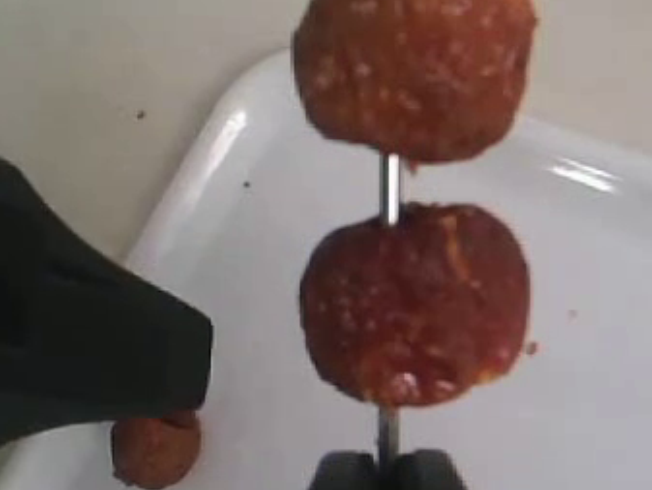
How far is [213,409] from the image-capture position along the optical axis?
266 millimetres

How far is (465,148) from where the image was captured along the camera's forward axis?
0.100 m

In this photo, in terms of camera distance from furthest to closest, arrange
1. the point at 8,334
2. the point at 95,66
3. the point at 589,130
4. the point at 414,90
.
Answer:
the point at 95,66 → the point at 589,130 → the point at 8,334 → the point at 414,90

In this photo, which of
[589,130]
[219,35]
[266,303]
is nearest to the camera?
[589,130]

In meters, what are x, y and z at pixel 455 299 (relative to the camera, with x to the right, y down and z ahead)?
(0.014, 0.006, 0.101)

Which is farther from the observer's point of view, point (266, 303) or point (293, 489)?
point (266, 303)

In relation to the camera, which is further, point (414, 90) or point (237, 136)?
point (237, 136)

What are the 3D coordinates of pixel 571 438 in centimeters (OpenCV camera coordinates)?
(5.6, 4.4, 21.3)

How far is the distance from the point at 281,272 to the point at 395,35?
0.584 ft

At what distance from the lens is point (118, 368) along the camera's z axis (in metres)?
0.186

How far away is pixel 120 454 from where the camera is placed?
250 mm

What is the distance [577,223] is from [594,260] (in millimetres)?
11

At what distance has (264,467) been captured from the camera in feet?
0.825

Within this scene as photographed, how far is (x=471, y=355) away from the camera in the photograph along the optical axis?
0.102m

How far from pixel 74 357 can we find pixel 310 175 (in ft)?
0.383

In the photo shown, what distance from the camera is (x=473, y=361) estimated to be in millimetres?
102

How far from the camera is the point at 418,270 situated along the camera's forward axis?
10.1cm

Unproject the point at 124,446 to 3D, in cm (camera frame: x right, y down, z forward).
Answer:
(-5.2, 5.2, 24.9)

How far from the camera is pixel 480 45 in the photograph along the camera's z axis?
9.7cm

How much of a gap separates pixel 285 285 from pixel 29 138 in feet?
0.447

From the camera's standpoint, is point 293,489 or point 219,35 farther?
point 219,35

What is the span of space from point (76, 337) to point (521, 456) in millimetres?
104

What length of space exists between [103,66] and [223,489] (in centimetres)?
16.4
